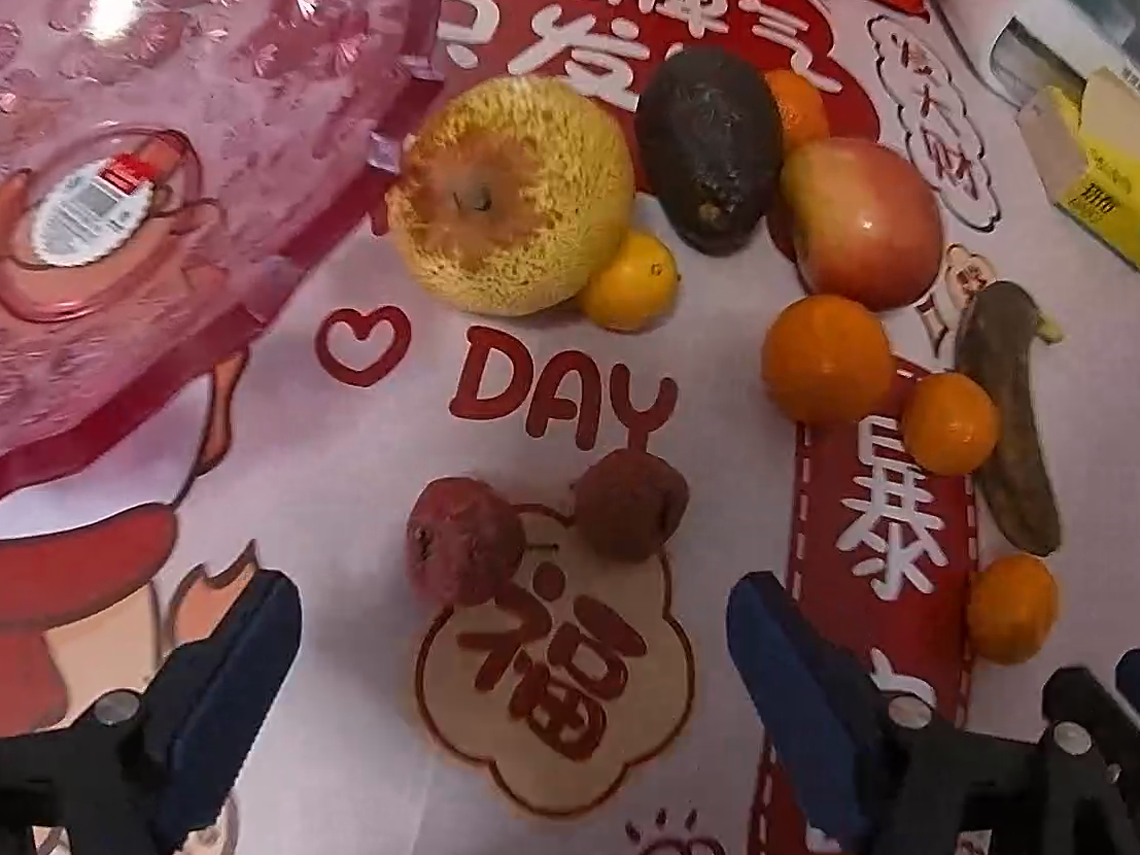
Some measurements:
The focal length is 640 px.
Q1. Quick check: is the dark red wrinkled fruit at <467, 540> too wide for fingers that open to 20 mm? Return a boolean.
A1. true

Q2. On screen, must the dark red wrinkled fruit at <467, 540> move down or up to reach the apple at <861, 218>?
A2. up

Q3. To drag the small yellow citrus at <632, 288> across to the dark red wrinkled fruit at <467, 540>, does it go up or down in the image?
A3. down

